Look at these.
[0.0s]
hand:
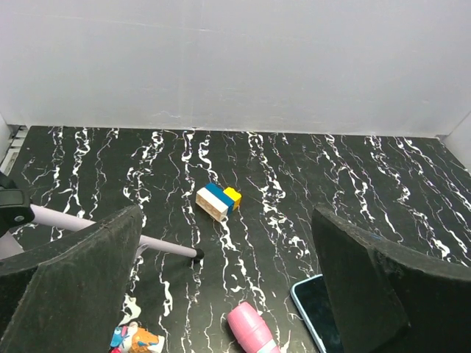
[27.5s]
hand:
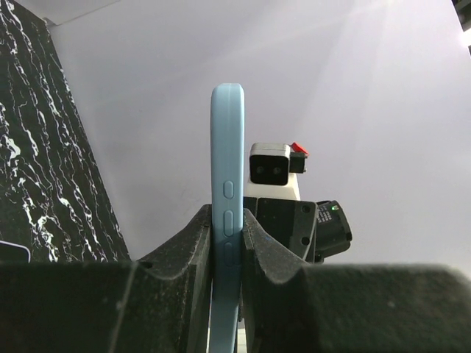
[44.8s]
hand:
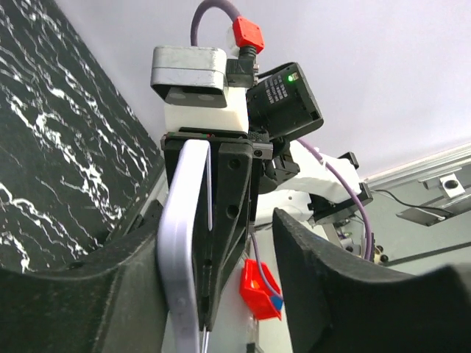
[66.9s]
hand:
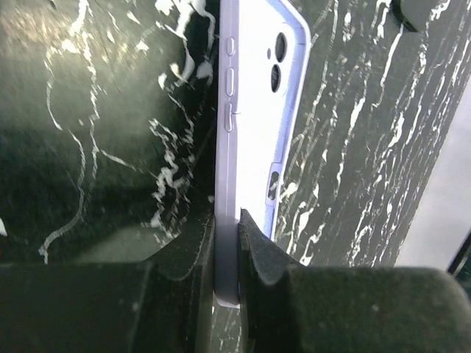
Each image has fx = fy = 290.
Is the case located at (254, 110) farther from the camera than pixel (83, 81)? Yes.
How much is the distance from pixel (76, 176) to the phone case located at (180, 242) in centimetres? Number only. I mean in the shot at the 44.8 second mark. 44.3
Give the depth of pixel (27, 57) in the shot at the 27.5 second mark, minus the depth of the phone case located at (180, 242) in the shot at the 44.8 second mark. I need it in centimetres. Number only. 51.9
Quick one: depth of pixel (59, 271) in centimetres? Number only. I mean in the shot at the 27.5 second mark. 3.4
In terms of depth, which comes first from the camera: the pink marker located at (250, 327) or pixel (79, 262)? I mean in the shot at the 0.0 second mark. pixel (79, 262)
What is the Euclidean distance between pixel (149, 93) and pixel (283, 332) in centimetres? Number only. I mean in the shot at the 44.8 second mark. 90.6
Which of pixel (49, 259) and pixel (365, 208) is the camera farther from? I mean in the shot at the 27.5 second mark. pixel (365, 208)
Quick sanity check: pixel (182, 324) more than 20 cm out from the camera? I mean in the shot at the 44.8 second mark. No.
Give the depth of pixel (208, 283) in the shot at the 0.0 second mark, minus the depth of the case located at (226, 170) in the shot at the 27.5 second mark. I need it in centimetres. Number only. 35.3
